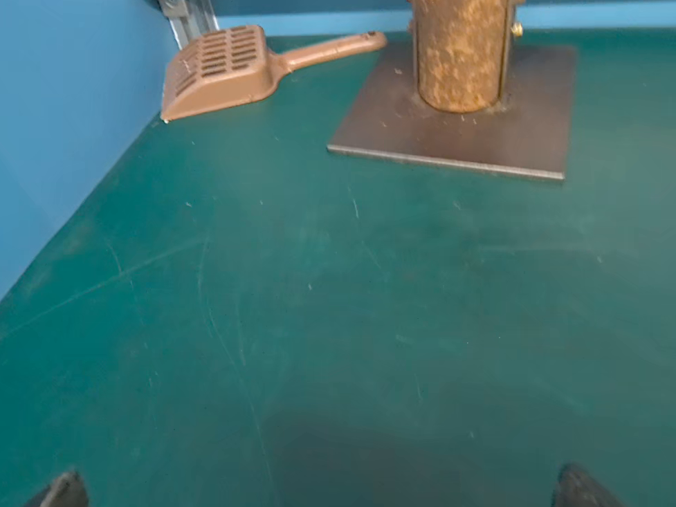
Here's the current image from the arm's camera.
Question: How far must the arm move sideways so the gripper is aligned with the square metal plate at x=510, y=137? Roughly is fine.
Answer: right by 0.11 m

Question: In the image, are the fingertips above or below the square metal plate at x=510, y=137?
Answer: below

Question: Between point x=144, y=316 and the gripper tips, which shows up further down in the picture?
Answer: the gripper tips

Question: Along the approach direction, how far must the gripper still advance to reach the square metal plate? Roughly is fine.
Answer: 0.20 m

